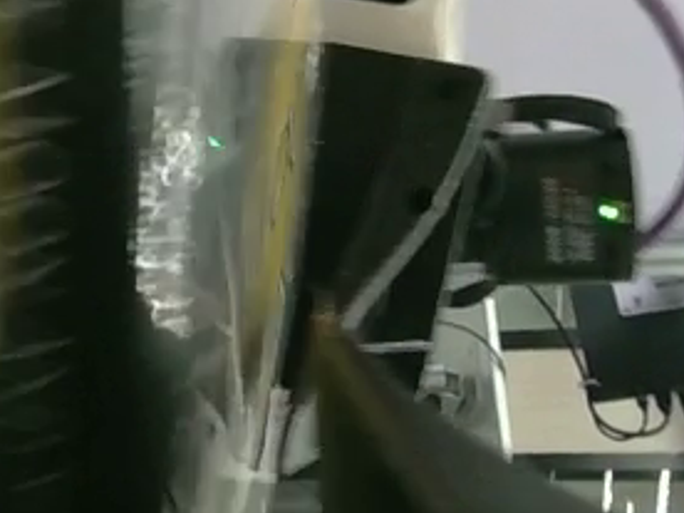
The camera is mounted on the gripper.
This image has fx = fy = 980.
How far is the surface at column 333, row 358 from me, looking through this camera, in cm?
11.9 centimeters.
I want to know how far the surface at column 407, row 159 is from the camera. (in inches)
10.2 inches.
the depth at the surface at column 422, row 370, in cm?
28.1 centimeters.
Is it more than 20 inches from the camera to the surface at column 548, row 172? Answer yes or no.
No.
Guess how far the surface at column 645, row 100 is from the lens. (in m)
0.873 meters.
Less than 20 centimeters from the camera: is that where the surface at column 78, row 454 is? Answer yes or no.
Yes.
